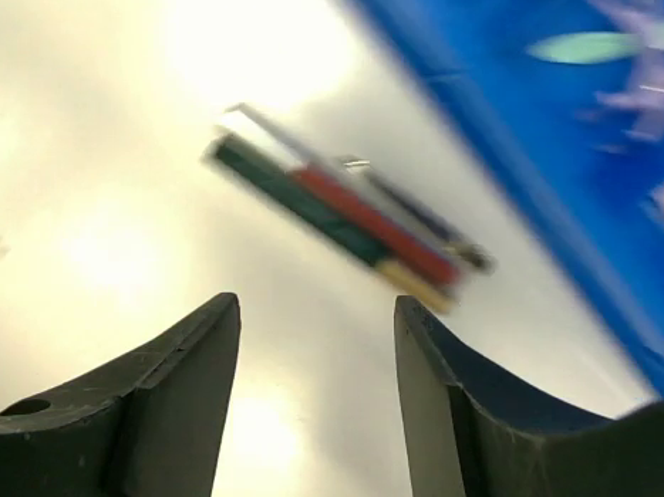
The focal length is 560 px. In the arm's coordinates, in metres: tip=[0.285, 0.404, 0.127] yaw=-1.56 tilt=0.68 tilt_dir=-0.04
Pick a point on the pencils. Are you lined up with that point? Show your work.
Pencils: at (343, 223)
Going straight down, the gripper lands at: (314, 232)
Offset right in the picture ≈ 0.013 m
Offset up in the picture ≈ 0.004 m
Picture right, in the arm's axes = (cos(yaw), sin(yaw)) = (cos(-1.56), sin(-1.56)) = (0.011, -1.000)
Picture up, in the arm's axes = (-sin(yaw), cos(yaw)) = (1.000, 0.011)
Move = offset right · picture right + offset up · picture up = 0.013 · (0.011, -1.000) + 0.004 · (1.000, 0.011) = (0.004, -0.013) m
Target = tip + move = (0.285, 0.404) + (0.004, -0.013) = (0.289, 0.391) m
Length of the move = √(0.004² + (-0.013)²) = 0.014 m
Lined up (within 0.02 m)? 0.014 < 0.02, so yes
